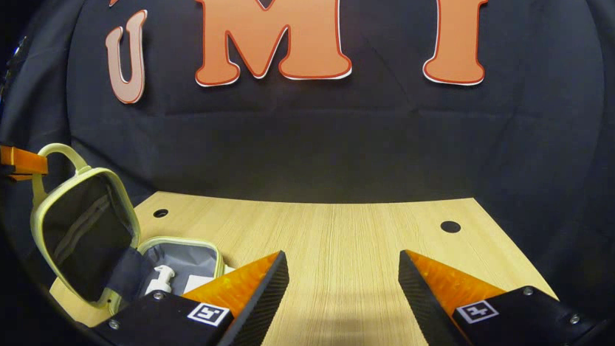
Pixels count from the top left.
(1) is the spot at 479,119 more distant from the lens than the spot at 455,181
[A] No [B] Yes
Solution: [A]
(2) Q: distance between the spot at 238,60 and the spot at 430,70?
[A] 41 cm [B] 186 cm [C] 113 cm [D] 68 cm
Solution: [A]
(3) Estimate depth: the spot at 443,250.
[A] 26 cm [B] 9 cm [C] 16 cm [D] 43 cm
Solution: [D]
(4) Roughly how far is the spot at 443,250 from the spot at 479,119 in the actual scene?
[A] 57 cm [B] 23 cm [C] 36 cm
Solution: [C]
